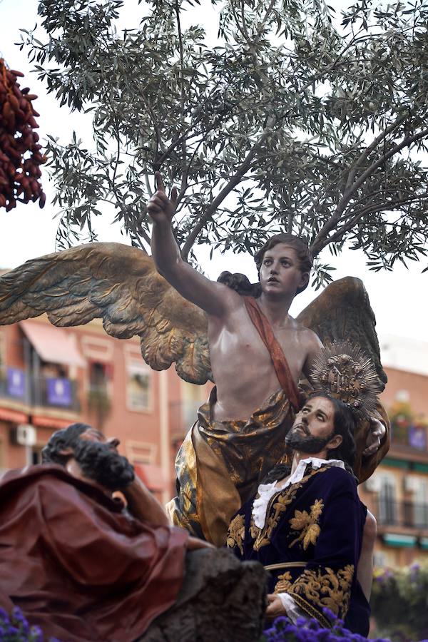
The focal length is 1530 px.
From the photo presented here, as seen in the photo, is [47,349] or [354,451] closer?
[354,451]

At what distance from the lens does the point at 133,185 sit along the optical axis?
869cm

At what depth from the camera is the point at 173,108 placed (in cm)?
843

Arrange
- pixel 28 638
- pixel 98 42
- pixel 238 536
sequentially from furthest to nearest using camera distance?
1. pixel 98 42
2. pixel 238 536
3. pixel 28 638

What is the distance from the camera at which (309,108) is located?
8.49 m

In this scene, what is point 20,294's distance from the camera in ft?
24.7

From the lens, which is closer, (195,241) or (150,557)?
(150,557)

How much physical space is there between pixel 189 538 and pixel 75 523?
1.27ft

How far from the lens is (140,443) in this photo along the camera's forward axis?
2666 cm

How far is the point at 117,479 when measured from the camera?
5.18 metres

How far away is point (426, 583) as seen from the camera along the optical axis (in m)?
20.7

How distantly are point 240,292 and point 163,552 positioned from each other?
269cm

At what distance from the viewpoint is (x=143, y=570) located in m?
4.93

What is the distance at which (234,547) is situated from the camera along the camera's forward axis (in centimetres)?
669

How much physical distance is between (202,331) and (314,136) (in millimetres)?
1549

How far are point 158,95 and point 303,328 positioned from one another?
1.68 meters

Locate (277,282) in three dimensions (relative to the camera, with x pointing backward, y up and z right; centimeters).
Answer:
(-739, 19, 31)

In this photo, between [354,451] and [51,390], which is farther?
[51,390]

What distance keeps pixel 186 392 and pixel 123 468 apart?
74.6 feet

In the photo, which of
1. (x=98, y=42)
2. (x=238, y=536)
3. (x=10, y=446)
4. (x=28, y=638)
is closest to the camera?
(x=28, y=638)

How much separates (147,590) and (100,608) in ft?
0.60

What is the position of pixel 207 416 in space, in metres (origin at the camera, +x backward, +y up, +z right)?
(-7.38, -0.46, -0.03)

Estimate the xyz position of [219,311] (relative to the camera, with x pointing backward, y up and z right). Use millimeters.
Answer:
(-7418, 47, 26)
